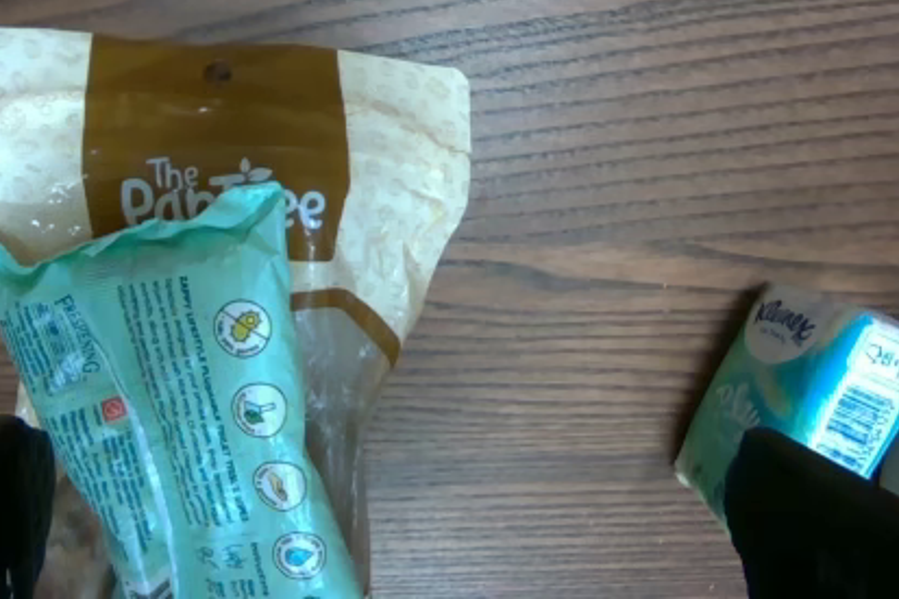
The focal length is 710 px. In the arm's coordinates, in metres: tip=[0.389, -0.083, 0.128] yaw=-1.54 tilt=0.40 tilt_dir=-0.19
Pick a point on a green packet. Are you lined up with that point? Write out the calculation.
Green packet: at (196, 404)
Going straight down, the gripper lands at: (345, 306)
Gap right in the image ≈ -0.035 m
Gap up in the image ≈ -0.015 m
Image right, in the arm's axes = (cos(yaw), sin(yaw)) = (cos(-1.54), sin(-1.54)) = (0.031, -1.000)
Image up, in the arm's axes = (-sin(yaw), cos(yaw)) = (1.000, 0.031)
Move = gap right × image right + gap up × image up = -0.035 × (0.031, -1.000) + (-0.015) × (1.000, 0.031) = (-0.016, 0.035) m
Target = tip + move = (0.389, -0.083) + (-0.016, 0.035) = (0.373, -0.048) m
Distance to move = √((-0.016)² + 0.035²) = 0.038 m
Lined up (within 0.02 m)? 0.038 ≥ 0.02, so no
